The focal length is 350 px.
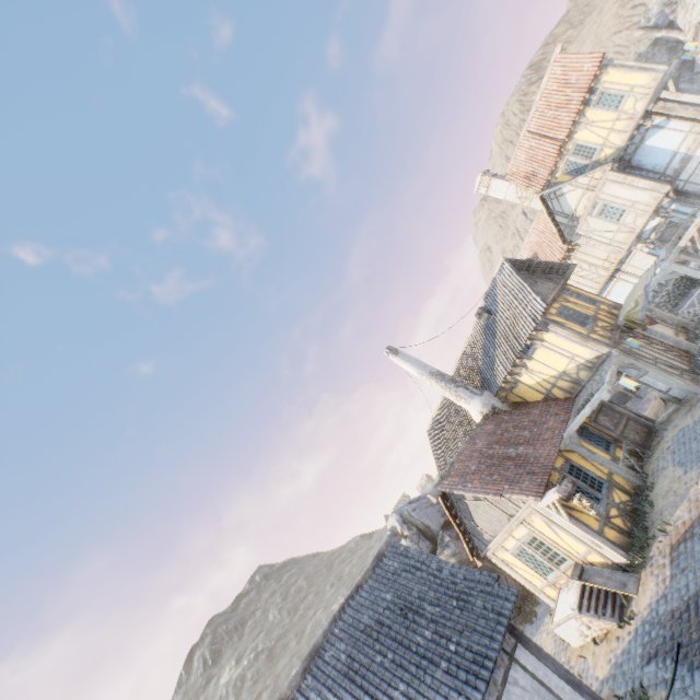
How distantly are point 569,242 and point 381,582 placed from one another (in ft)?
75.1

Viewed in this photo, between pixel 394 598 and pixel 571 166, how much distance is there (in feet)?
80.2

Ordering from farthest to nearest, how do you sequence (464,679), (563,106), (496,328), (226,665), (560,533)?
1. (226,665)
2. (563,106)
3. (496,328)
4. (560,533)
5. (464,679)

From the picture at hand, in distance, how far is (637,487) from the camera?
1241 centimetres

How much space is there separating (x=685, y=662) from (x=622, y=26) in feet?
326

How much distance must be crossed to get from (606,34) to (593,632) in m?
103

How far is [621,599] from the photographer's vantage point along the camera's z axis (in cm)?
970

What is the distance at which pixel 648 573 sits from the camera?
9625mm

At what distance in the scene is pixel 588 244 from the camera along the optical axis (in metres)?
21.9

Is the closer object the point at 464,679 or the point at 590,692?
the point at 464,679

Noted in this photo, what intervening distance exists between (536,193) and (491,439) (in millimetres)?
16311

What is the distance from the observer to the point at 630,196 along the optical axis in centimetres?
1961

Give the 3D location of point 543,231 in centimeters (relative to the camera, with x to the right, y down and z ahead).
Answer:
(1398, -859, 2534)

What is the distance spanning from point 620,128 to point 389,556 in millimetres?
24365

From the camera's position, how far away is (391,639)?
26.9 ft

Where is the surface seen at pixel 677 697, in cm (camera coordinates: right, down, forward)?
(632, 670, 675)

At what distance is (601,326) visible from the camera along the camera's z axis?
15.6 meters

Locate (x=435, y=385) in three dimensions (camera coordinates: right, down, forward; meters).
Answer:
(4.63, 1.92, 18.86)

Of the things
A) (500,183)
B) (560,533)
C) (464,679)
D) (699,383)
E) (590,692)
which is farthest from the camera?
(500,183)

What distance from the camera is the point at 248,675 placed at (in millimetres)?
67875

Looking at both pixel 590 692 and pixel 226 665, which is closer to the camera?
pixel 590 692

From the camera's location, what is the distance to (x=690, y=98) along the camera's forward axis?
17.5m

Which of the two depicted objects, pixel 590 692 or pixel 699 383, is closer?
pixel 590 692
